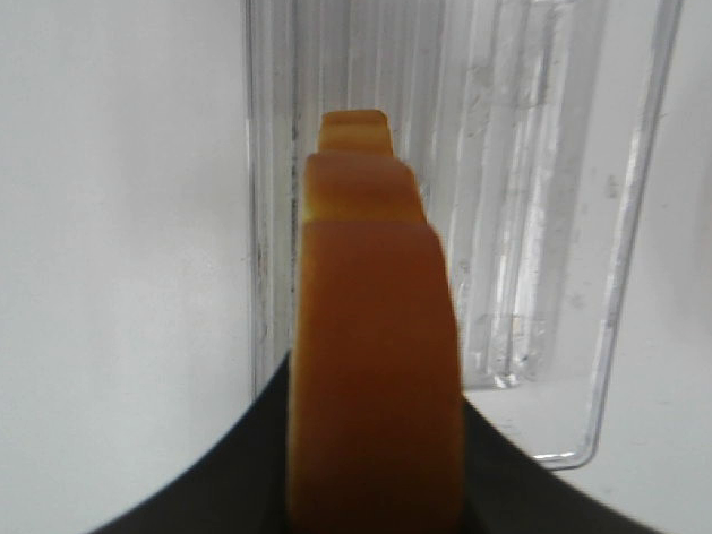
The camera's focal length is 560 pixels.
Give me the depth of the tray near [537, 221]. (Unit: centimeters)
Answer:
24.3 cm.
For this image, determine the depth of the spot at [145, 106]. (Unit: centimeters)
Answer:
20.4 cm.
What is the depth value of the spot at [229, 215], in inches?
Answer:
8.7 in.
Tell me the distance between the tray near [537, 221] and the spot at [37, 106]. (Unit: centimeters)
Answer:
20.1 cm.
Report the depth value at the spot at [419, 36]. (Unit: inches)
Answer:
8.3 in.
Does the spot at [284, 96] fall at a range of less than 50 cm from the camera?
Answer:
Yes.
